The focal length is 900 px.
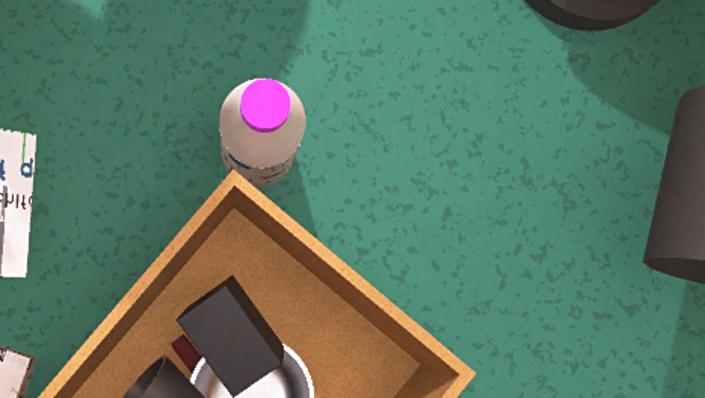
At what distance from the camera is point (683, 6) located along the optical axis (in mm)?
751

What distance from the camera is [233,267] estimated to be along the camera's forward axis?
67.3cm

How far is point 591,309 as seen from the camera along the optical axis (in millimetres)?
709

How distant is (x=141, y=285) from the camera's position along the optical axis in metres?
0.55

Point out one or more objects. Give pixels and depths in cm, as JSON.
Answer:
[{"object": "bottle", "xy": [261, 130], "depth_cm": 54.0}]

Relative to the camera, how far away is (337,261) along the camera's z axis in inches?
22.31

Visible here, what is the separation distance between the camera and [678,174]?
1.930 ft

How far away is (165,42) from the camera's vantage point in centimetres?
69.2
